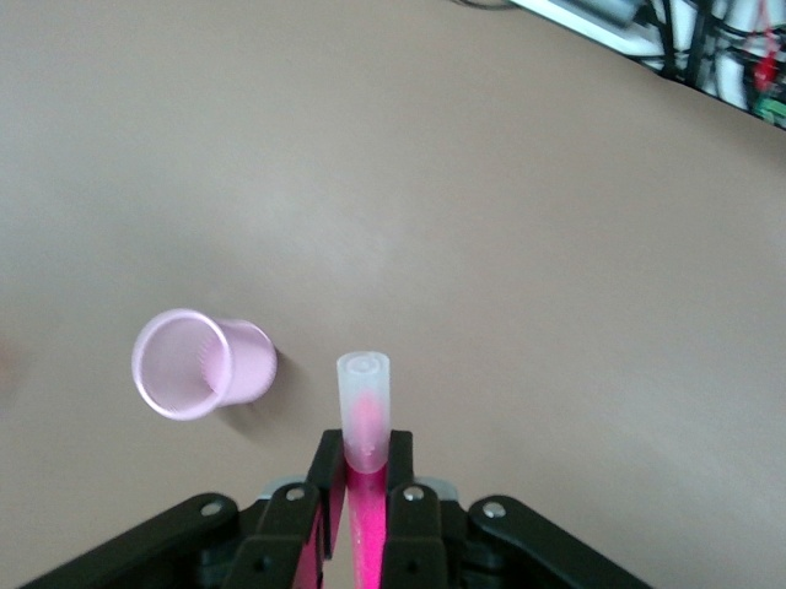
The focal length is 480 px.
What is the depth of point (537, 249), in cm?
45.1
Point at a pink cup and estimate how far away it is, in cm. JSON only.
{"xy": [198, 362], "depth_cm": 48.1}
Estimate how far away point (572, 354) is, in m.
0.436
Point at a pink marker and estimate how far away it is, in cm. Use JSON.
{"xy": [364, 371], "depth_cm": 13.3}
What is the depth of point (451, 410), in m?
0.450
